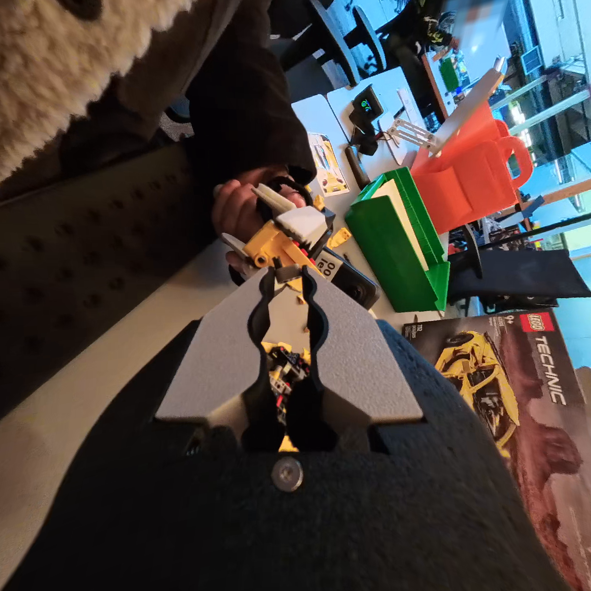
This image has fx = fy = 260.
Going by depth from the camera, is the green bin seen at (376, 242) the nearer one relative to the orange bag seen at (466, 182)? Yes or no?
Yes
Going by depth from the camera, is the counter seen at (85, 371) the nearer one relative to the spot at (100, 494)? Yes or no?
No
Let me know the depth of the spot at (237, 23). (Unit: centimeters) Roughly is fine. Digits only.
24
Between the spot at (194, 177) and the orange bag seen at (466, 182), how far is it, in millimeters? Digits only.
951
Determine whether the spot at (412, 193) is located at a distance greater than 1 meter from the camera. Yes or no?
No
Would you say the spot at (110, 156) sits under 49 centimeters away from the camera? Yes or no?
Yes
